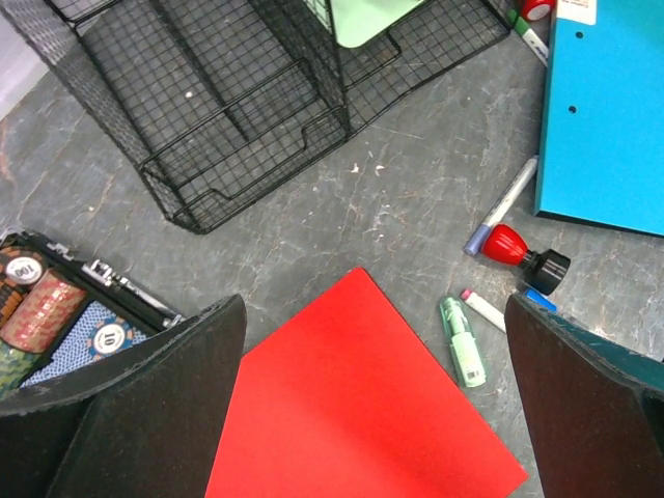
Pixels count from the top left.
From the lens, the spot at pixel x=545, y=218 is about 429mm away.
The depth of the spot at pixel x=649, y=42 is 430mm.
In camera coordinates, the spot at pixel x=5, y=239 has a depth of 455mm.
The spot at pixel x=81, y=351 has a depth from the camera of 434mm.
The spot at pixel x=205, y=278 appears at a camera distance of 461mm.
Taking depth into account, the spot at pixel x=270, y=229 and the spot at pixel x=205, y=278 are 79mm apart.
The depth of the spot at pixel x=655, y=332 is 394mm.
